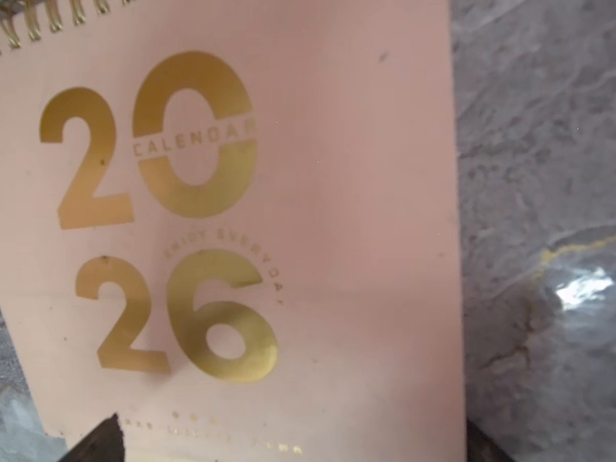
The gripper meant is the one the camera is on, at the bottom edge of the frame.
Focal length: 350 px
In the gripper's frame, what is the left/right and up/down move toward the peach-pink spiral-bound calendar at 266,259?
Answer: It's 4 millimetres to the left and 37 millimetres up.
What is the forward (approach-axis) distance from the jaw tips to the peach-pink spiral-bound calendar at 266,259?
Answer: Roughly 27 millimetres ahead of the tips.
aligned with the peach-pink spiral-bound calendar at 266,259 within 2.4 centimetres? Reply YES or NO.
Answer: NO
